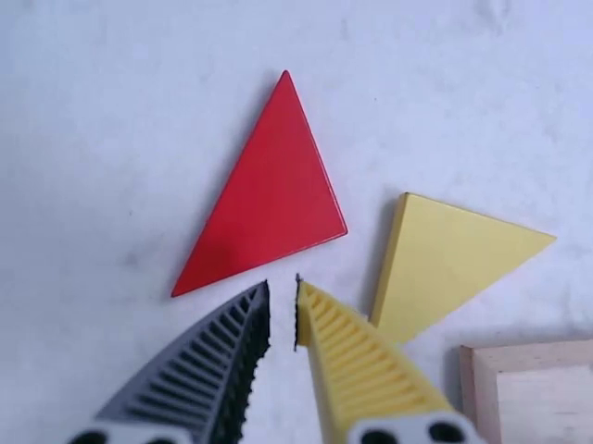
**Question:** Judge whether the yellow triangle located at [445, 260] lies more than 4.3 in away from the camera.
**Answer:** Yes.

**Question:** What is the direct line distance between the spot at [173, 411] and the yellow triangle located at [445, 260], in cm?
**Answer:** 11.3

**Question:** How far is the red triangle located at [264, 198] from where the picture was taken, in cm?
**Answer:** 15.0

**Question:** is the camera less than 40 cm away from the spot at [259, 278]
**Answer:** Yes.

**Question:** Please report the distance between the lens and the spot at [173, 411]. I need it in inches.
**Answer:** 3.2

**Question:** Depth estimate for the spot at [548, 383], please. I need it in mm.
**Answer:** 168

